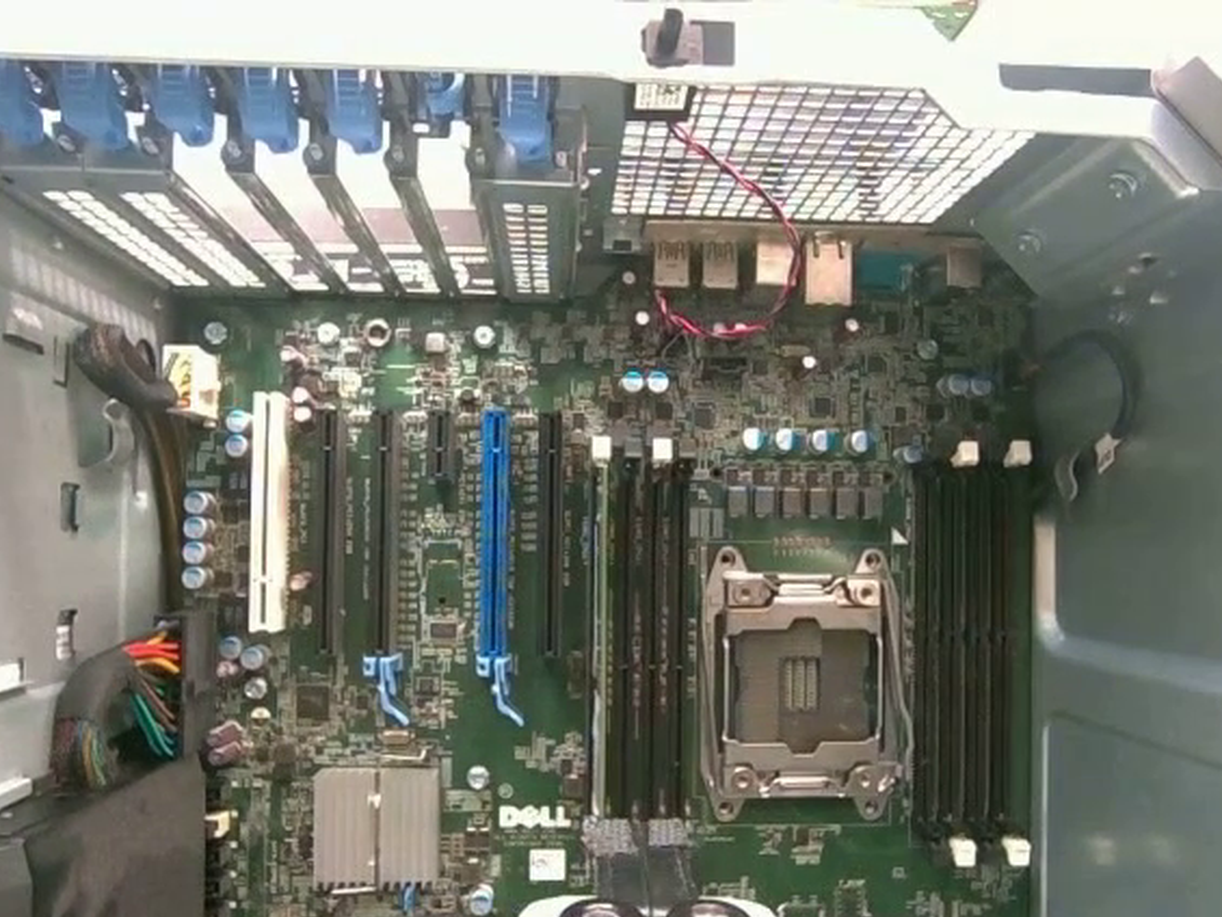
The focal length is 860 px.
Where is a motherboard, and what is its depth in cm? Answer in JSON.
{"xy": [580, 585], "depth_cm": 32.2}
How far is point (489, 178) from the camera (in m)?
0.21
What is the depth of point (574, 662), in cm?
32.0
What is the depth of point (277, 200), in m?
0.23
